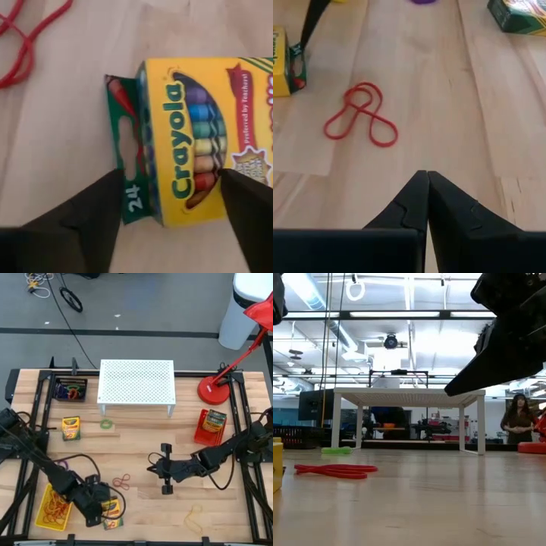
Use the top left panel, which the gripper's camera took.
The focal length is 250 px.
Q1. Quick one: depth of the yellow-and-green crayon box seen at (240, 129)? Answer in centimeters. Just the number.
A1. 10.1

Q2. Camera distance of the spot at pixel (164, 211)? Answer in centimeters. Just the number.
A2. 9.4

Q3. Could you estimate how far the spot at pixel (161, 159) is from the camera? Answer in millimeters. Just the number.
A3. 95

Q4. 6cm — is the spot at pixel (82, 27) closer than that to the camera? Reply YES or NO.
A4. NO.

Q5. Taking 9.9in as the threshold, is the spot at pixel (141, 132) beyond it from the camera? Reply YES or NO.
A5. NO.

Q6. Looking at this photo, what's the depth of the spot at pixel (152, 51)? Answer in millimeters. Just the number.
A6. 127

